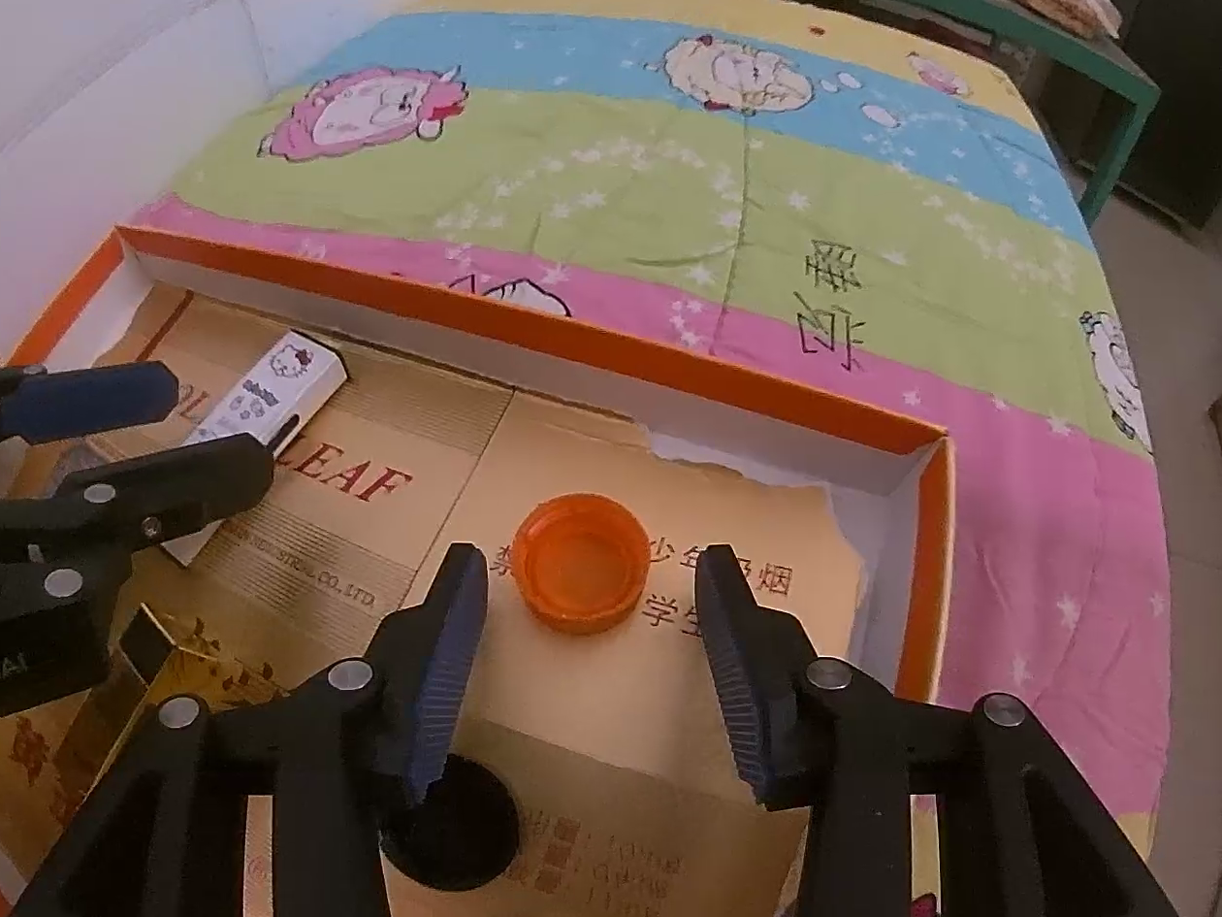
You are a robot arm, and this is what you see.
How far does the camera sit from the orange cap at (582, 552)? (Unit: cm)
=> The camera is separated from the orange cap at (582, 552) by 13.5 centimeters.
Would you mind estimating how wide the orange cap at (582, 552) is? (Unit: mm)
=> To grasp the orange cap at (582, 552), the gripper must open about 30 millimeters.
